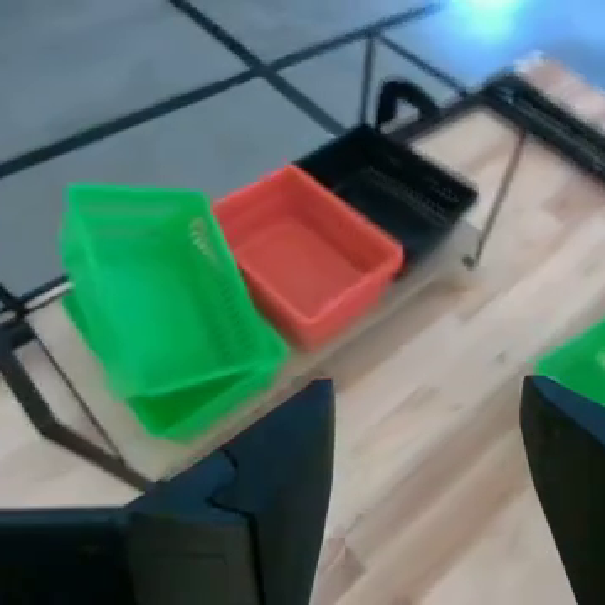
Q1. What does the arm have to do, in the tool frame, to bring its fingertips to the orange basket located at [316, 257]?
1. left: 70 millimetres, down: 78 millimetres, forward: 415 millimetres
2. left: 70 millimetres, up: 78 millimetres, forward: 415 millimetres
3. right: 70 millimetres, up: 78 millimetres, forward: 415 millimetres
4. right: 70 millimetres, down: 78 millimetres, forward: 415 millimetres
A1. 1

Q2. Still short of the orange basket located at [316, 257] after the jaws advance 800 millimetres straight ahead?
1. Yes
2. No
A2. 2

